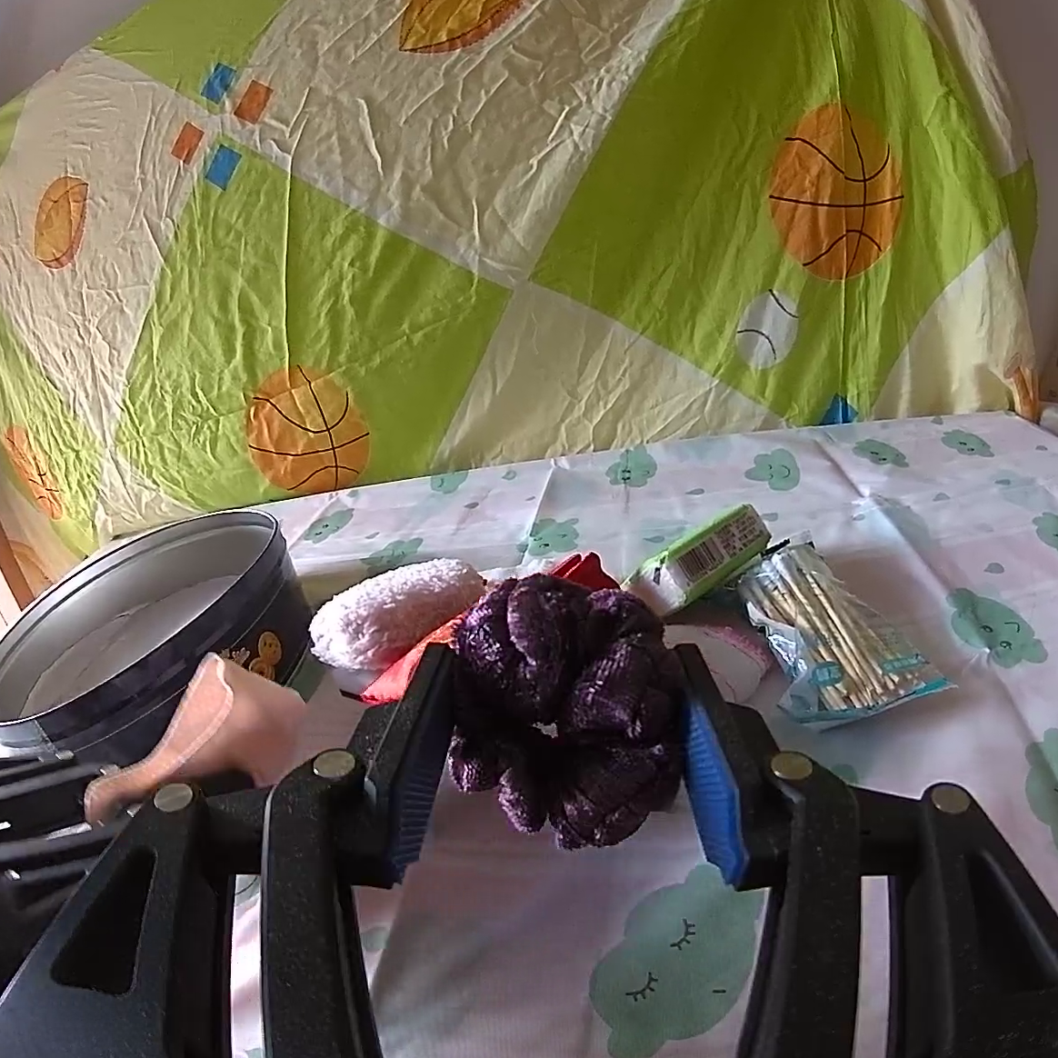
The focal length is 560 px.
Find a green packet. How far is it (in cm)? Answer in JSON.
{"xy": [698, 562], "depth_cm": 24.9}
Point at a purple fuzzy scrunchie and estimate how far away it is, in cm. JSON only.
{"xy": [567, 689], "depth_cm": 10.5}
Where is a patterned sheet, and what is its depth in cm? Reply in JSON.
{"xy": [628, 164], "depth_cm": 39.6}
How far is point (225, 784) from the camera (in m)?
0.150
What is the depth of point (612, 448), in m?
0.532
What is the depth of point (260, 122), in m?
0.377
